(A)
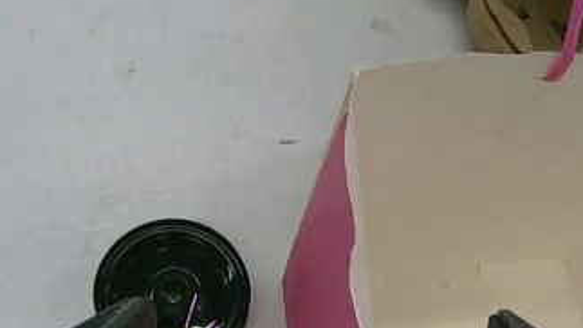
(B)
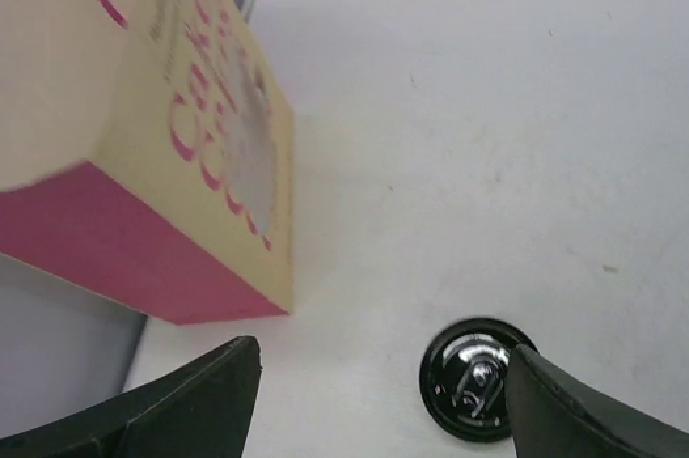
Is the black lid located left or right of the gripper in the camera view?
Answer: right
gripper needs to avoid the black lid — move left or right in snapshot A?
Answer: right
